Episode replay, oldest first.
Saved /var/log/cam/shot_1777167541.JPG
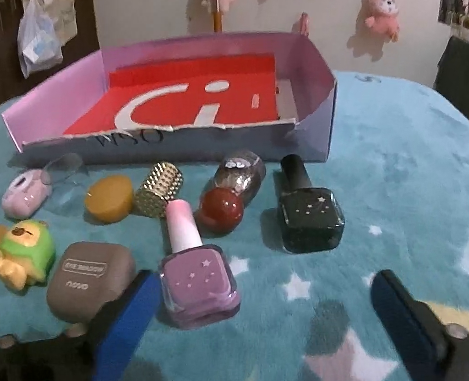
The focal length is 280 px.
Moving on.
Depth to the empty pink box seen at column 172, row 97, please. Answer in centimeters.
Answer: approx. 34.0 cm
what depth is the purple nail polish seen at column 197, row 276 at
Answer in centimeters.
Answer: approx. 12.6 cm
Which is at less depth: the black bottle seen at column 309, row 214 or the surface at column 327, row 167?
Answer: the black bottle seen at column 309, row 214
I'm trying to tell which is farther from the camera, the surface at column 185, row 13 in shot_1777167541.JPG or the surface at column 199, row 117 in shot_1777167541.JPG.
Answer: the surface at column 185, row 13 in shot_1777167541.JPG
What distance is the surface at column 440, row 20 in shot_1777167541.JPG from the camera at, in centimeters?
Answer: approx. 91.9 cm
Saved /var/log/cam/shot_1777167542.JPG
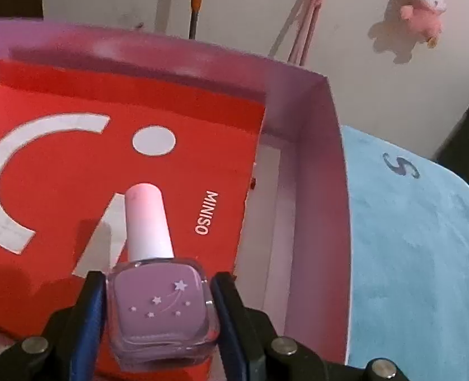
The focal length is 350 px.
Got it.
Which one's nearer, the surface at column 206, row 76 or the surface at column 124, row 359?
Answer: the surface at column 124, row 359
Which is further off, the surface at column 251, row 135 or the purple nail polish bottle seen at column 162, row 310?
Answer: the surface at column 251, row 135
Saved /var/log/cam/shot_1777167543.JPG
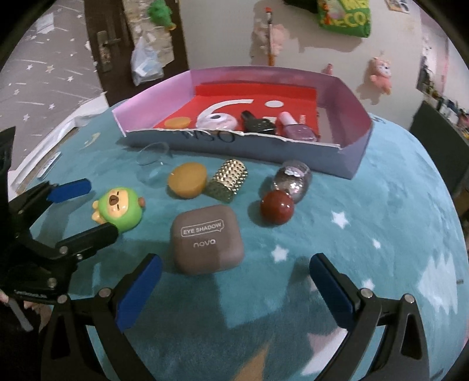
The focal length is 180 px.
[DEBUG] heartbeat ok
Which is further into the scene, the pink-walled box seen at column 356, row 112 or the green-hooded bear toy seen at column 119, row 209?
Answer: the pink-walled box
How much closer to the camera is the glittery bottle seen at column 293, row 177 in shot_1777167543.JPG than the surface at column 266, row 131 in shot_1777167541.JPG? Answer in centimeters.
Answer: 6.0 cm
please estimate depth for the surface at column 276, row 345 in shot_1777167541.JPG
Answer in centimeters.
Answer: approx. 11.3 cm
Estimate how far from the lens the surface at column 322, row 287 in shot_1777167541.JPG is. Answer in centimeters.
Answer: approx. 13.4 cm
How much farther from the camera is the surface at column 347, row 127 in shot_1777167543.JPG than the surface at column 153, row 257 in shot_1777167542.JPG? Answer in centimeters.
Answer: 7.1 cm
